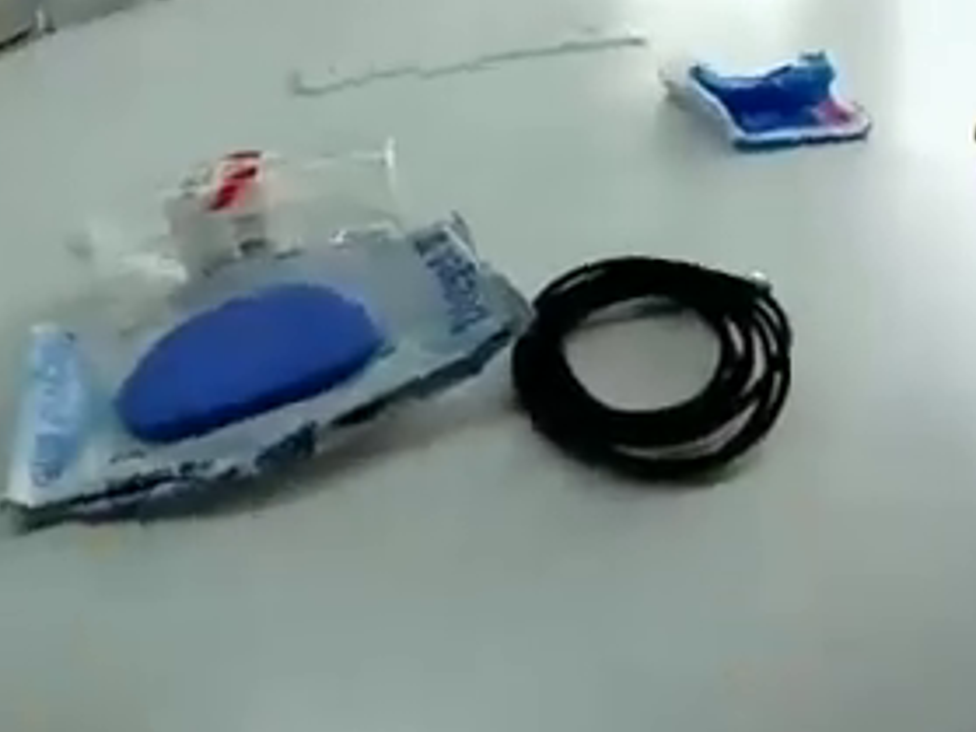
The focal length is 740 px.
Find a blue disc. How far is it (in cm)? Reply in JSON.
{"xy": [274, 344], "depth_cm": 29.3}
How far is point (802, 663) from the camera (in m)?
0.191
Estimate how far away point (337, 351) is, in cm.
28.0
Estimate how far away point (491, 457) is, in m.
0.262
